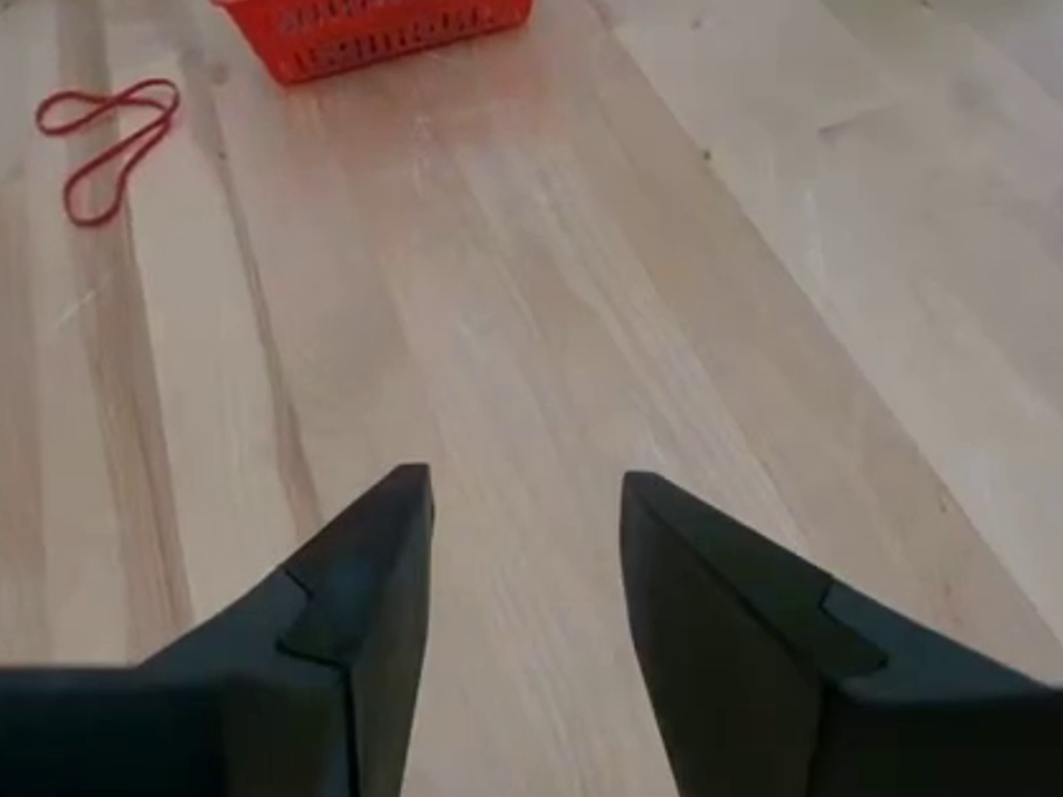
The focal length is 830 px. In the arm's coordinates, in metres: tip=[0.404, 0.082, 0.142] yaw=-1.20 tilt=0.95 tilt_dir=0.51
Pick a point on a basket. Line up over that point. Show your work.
Basket: at (341, 19)
Going straight down, the gripper lands at: (594, 706)
Offset right in the picture ≈ -0.085 m
Offset up in the picture ≈ 0.276 m
Picture right, in the arm's axes = (cos(yaw), sin(yaw)) = (cos(-1.20), sin(-1.20)) = (0.362, -0.932)
Picture up, in the arm's axes = (-sin(yaw), cos(yaw)) = (0.932, 0.362)
Move = offset right × picture right + offset up × picture up = -0.085 × (0.362, -0.932) + 0.276 × (0.932, 0.362) = (0.226, 0.179) m
New position = tip + move = (0.404, 0.082) + (0.226, 0.179) = (0.630, 0.261) m
Distance to move = √(0.226² + 0.179²) = 0.288 m
Lined up to begin with (within 0.02 m)? 0.288 ≥ 0.02, so no
